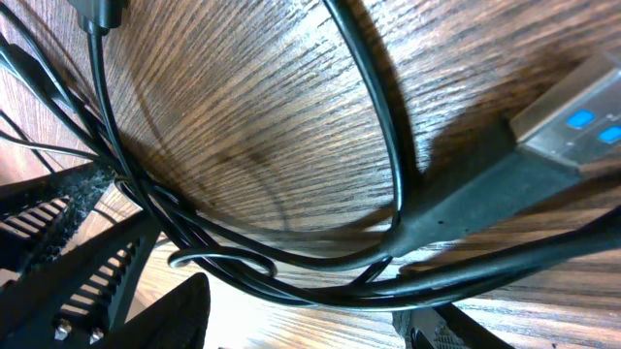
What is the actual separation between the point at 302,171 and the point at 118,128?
0.102 meters

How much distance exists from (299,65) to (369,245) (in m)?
0.057

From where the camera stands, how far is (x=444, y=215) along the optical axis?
6.4cm

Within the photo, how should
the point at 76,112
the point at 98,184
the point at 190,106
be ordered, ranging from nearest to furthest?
the point at 190,106 → the point at 76,112 → the point at 98,184

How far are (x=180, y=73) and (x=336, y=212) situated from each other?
0.062 metres

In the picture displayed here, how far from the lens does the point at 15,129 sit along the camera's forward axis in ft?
0.853

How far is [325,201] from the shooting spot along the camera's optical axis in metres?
0.094

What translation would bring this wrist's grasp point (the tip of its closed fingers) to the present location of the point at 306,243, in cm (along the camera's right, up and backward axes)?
(0.0, 0.9, -2.1)

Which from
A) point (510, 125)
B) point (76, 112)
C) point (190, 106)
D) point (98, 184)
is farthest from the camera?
point (98, 184)

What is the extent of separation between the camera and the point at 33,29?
4.95 inches

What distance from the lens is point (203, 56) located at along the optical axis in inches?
3.24

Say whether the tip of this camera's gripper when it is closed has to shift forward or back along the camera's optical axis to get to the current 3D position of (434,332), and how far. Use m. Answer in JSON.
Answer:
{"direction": "back", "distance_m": 0.023}

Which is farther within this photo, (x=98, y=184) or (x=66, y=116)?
(x=98, y=184)

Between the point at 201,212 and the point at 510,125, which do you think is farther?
the point at 201,212

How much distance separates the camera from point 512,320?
82mm

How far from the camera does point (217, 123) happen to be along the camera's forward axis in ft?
0.321

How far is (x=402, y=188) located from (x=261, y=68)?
43mm

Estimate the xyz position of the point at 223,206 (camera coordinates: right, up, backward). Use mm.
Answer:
(-36, -14, -134)

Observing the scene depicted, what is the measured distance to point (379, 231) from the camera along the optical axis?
0.089 m

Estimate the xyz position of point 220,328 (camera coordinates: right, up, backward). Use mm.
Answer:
(-93, -165, -334)

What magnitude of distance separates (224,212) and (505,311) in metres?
0.106

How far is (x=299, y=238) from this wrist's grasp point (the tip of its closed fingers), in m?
0.025

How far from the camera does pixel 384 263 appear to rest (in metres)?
0.090

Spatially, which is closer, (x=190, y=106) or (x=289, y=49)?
(x=289, y=49)

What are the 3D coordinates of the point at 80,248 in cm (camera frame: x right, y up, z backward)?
(-9.6, -3.2, -13.2)

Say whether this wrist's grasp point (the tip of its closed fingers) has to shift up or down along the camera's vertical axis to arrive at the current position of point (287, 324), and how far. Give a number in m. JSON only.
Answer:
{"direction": "down", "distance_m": 0.059}

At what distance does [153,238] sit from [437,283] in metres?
0.141
